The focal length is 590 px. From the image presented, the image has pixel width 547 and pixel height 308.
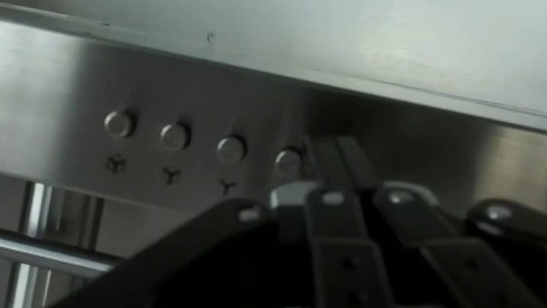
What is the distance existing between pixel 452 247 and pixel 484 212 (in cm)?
2.3

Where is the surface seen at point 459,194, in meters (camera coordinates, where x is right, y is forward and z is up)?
(0.055, 0.184, -0.012)

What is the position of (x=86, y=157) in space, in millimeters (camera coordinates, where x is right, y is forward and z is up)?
(-59, 185, -1)

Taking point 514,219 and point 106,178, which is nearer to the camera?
point 514,219

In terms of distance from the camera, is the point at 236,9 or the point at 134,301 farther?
the point at 236,9

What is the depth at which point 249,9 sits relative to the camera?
25.78 inches

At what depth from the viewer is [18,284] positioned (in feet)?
0.74

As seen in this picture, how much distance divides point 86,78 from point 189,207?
0.05 m

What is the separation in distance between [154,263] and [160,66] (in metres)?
0.09

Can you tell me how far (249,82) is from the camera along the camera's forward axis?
0.584 ft

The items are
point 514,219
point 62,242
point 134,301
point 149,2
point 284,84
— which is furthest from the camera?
point 149,2

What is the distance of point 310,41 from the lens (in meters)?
0.66

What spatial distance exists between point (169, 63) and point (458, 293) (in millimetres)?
112

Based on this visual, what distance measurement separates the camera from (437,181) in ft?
0.60

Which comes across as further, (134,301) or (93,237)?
(93,237)

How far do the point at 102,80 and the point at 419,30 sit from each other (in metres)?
0.54

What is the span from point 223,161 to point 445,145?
6.6cm

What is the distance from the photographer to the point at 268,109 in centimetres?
18.0

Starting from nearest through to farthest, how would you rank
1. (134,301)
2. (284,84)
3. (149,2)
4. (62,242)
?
(134,301), (284,84), (62,242), (149,2)

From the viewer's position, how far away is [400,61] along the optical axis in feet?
2.17

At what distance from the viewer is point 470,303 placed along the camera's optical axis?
9.3 centimetres

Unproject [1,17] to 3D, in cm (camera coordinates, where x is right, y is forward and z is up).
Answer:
(-8.6, 17.7, 4.3)

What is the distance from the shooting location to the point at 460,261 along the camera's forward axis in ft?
0.34
